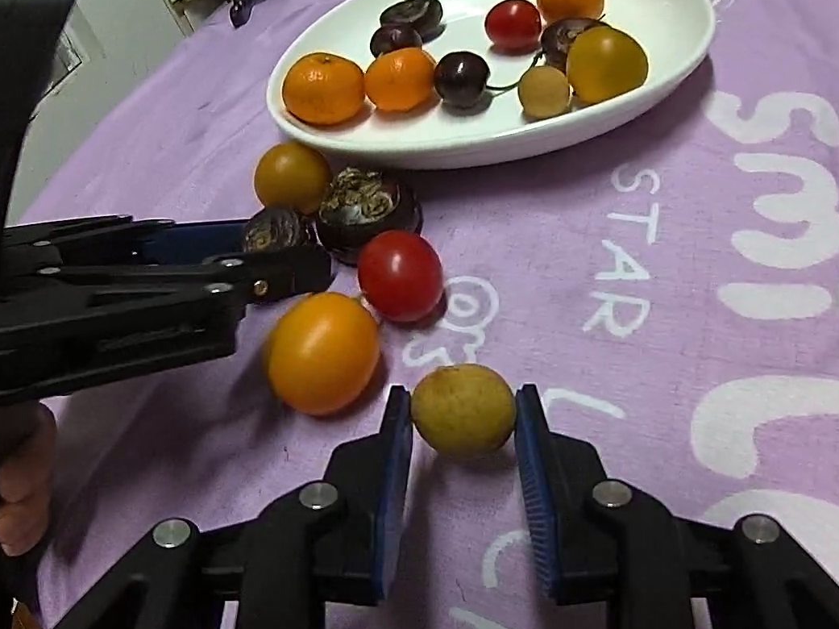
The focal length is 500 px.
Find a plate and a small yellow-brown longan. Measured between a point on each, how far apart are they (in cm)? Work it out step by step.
Plate: pixel (683, 64), depth ≈ 17.8 cm
Small yellow-brown longan: pixel (464, 410), depth ≈ 10.6 cm
Offset across the image ≈ 14.7 cm
Depth offset = 17.8 − 10.6 = 7.2 cm
Distance = √(offset across the image² + depth offset²) = √(14.7² + 7.2²) = 16.4 cm
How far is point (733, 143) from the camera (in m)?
0.19
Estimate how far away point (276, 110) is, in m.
0.23
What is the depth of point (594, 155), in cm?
20.7
